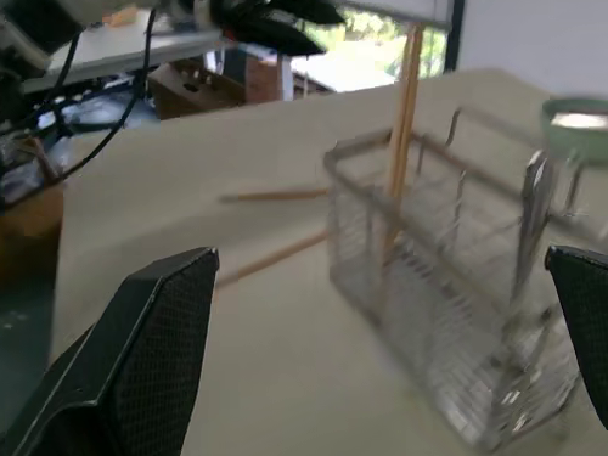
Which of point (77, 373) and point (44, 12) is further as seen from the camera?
point (44, 12)

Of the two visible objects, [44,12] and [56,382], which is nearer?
[56,382]

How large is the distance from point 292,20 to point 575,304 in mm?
379

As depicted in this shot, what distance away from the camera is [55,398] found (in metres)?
0.056

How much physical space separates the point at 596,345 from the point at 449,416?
0.883ft

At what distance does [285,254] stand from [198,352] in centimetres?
41.7

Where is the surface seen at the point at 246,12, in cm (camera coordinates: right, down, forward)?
(-4.8, -17.8, 39.8)

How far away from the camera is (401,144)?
1.229 ft

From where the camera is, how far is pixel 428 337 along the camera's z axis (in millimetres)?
349

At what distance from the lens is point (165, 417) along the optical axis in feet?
0.232

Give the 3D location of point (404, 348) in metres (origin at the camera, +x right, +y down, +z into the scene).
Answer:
(0.077, 0.093, 0.367)

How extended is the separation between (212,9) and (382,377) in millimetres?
325

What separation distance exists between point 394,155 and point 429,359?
15.7 centimetres

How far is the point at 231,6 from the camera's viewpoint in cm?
39.3

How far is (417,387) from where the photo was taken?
34.7cm

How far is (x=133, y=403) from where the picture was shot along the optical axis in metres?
0.061

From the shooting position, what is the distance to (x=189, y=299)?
0.084 m

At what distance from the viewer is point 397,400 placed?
0.343 metres

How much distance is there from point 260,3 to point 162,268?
0.375 m

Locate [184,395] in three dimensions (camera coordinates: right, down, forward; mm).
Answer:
(-20, 28, 78)
